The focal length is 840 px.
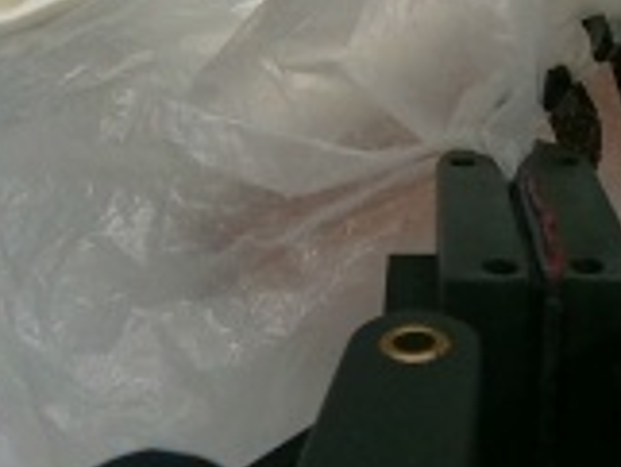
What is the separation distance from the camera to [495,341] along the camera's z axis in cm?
7.6

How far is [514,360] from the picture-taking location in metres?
0.076

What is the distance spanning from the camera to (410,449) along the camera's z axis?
60 mm

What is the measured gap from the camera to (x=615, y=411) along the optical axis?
7.4cm

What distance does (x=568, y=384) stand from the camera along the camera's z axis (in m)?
0.075

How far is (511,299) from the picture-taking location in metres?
0.075

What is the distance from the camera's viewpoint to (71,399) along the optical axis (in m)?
0.172

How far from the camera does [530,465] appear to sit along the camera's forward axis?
0.254 ft

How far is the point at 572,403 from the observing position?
0.075 metres
